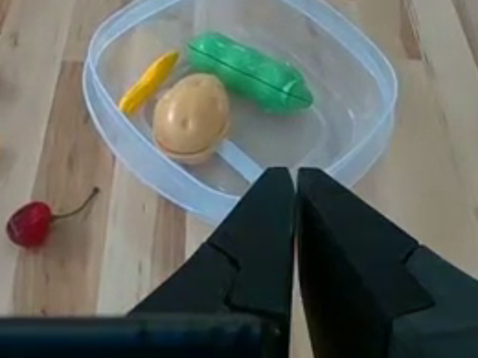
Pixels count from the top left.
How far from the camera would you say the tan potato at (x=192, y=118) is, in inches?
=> 13.7
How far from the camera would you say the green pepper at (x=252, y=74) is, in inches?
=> 15.3
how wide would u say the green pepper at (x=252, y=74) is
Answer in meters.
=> 0.031
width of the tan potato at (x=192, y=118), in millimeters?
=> 46
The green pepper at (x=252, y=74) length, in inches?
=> 3.5
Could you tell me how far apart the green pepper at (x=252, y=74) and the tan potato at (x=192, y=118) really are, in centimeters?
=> 6.0
